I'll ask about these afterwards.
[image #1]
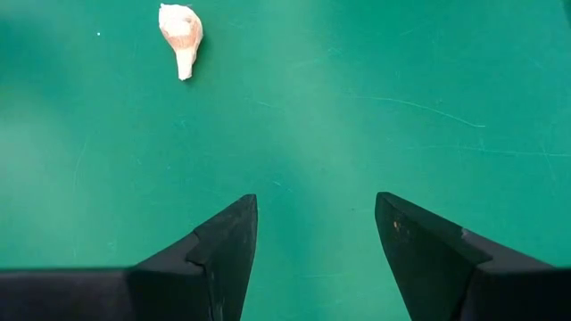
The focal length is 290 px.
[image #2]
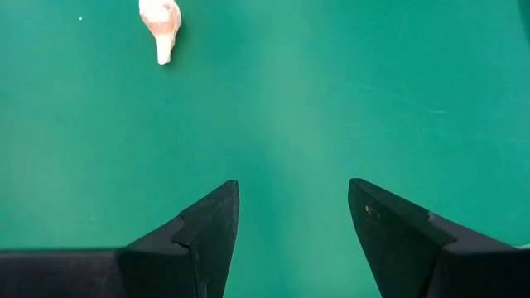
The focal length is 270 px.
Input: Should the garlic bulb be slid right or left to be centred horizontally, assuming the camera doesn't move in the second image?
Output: right
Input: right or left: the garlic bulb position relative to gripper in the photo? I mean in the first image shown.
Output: left
